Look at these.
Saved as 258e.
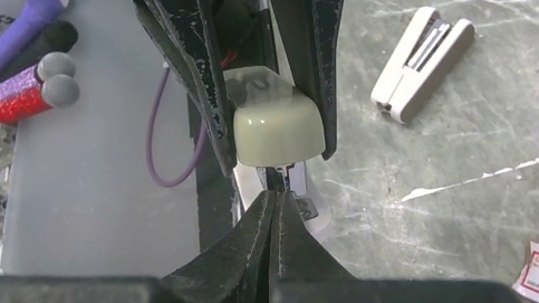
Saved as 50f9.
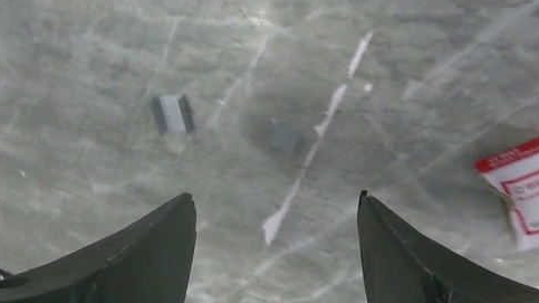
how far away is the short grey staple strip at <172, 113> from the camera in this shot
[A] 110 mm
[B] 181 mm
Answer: [B] 181 mm
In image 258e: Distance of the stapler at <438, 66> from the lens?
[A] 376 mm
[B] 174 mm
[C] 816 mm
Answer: [A] 376 mm
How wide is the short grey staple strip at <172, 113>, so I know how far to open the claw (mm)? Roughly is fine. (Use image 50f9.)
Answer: 17 mm
